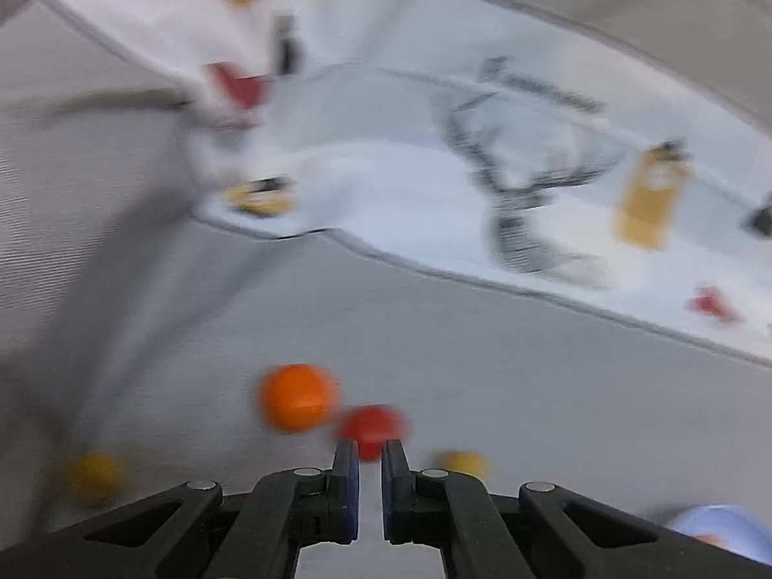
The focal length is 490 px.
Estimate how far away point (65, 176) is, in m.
0.180
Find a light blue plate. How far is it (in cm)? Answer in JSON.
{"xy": [730, 525], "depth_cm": 25.8}
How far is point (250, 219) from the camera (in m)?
0.370
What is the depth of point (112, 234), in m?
0.217
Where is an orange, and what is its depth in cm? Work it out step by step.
Location: (299, 396)
Opposite edges: (260, 397), (336, 397)
Apparent size = 336 - 260 = 76 px
True size: about 4.3 cm
Depth = focal length * true size / apparent size = 490 * 4.3 / 76 = 27.7 cm
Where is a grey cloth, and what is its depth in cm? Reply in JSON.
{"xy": [53, 304], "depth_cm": 17.6}
